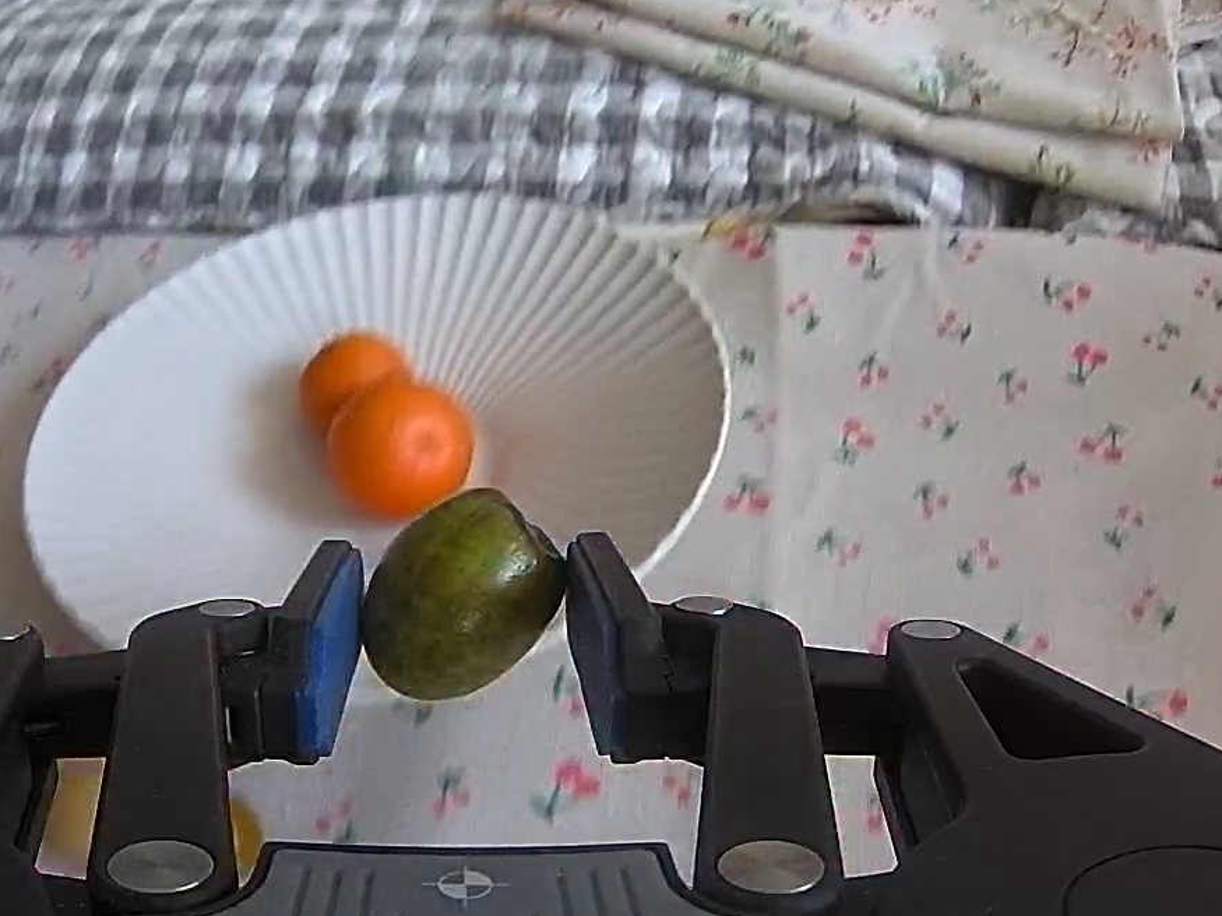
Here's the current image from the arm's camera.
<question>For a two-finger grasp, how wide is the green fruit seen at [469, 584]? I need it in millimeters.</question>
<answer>29mm</answer>
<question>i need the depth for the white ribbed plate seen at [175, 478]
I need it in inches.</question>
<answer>12.7in</answer>
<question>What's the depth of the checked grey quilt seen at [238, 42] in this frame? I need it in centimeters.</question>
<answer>50.0cm</answer>
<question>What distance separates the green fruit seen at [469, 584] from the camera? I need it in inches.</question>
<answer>5.1in</answer>
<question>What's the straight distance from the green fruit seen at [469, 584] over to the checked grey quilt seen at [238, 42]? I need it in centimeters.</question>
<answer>42.4cm</answer>
